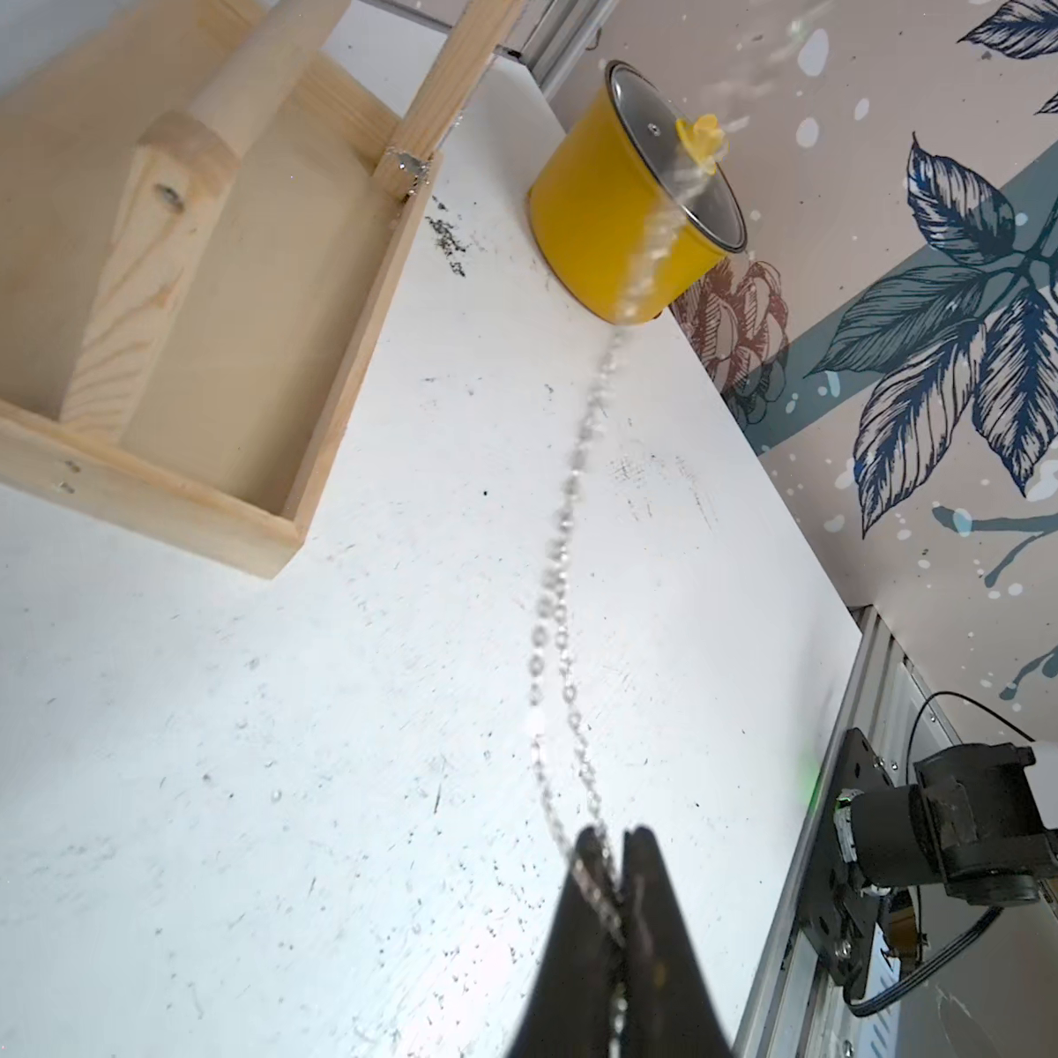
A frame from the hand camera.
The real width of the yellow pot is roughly 15.8 cm.
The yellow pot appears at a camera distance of 46.0 cm.
